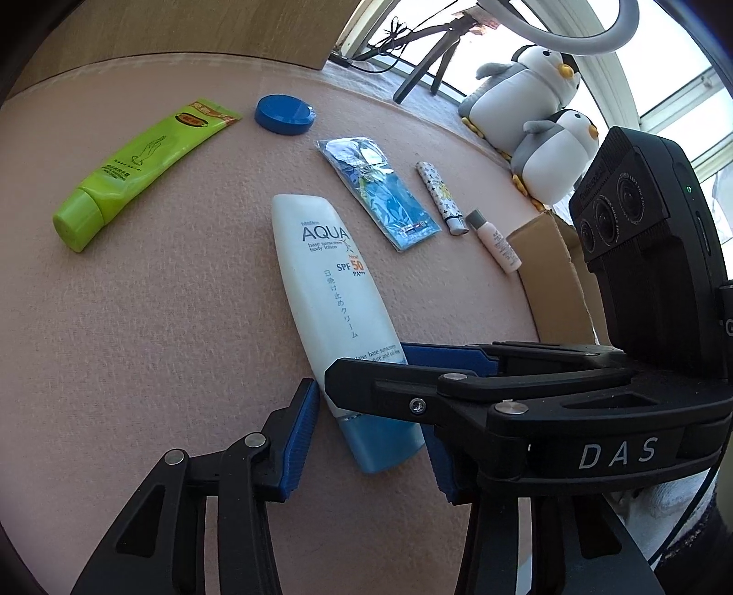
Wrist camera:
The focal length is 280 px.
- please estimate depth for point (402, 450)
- 11.3 cm
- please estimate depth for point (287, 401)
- 12.2 cm
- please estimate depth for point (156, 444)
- 8.4 cm
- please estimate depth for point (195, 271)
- 11.9 cm
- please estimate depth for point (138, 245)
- 10.6 cm
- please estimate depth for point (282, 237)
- 12.6 cm
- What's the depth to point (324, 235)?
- 13.0 cm
